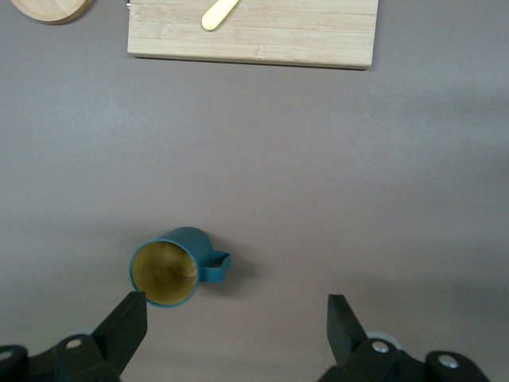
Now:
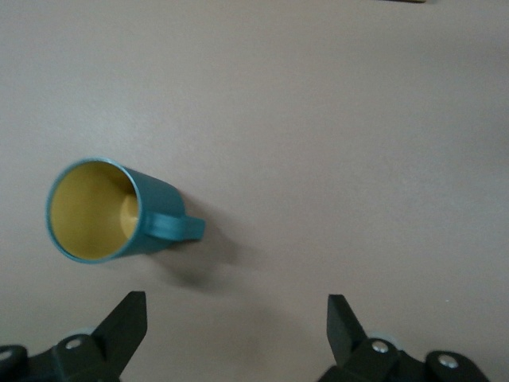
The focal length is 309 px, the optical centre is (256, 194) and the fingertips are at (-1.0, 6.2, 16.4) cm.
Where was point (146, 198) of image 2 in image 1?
[197, 258]
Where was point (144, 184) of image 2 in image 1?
[190, 246]
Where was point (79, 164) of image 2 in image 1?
[145, 244]
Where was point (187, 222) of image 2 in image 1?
[224, 267]
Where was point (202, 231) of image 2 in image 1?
[230, 262]
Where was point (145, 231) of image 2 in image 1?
[201, 280]
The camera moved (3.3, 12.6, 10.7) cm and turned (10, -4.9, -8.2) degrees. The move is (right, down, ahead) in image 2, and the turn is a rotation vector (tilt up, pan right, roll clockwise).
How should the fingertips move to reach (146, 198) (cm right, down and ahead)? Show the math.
Same point in image 1: (197, 258)
Lens distortion: small
Corrected for the turn = (197, 258) rotated by (-10, 4.9, 8.2) degrees = (209, 308)
Parallax in y = 308 - 198 = 110 px
Pixels from centre = 308 - 194 = 114 px
Depth = (focal length · move down - pixels from centre · move ahead) / parallax = (309 · 12.6 - 114 · 10.7) / 110 = (3893.4 - 1219.8) / 110 = 2673.6 / 110 = 24.3 cm
Right of the camera = (x - centre x) · depth / focal length = (146 - 256) · 24.3 / 309 = -8.7 cm
Down from the camera = (y - centre y) · depth / focal length = (198 - 194) · 24.3 / 309 = 0.3 cm
Offset = (right, down, depth) - fingertips = (-8.7, 0.3, 24.3) - (-1.0, 6.2, 16.4) = (-7.7, -5.9, 7.9) cm
Between the fingers? no
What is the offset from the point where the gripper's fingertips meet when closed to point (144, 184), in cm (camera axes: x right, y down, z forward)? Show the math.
Same point in image 1: (190, 246)
Lens distortion: small
Corrected for the turn = (190, 246) rotated by (-10, 4.9, 8.2) degrees = (204, 294)
Parallax in y = 294 - 184 = 110 px
Pixels from centre = 294 - 194 = 100 px
Depth = (focal length · move down - pixels from centre · move ahead) / parallax = (309 · 12.6 - 100 · 10.7) / 110 = (3893.4 - 1070) / 110 = 2823.4 / 110 = 25.7 cm
Right of the camera = (x - centre x) · depth / focal length = (144 - 256) · 25.7 / 309 = -9.3 cm
Down from the camera = (y - centre y) · depth / focal length = (184 - 194) · 25.7 / 309 = -0.8 cm
Offset = (right, down, depth) - fingertips = (-9.3, -0.8, 25.7) - (-1.0, 6.2, 16.4) = (-8.3, -7.0, 9.3) cm
Between the fingers? no
